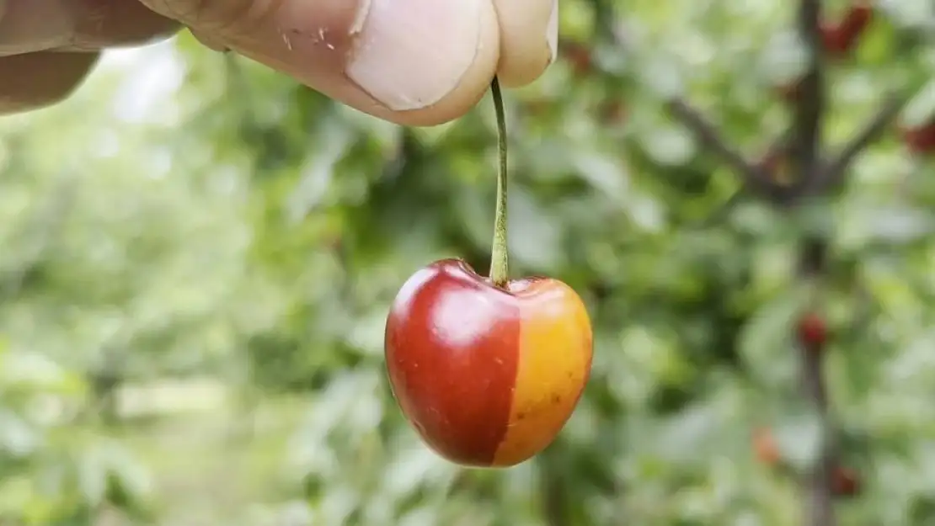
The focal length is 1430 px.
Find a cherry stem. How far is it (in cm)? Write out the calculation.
Location: (501, 196)
Edge pixels: (495, 77), (501, 288)
Apparent size = sqrt((501 - 495)**2 + (288 - 77)**2) = 211 px
Real size ~ 2.3 cm
Distance = focal length * real size / apparent size = 1430 * 2.3 / 211 = 15.6 cm
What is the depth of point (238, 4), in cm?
15.3
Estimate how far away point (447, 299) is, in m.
0.153
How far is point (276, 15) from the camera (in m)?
0.154
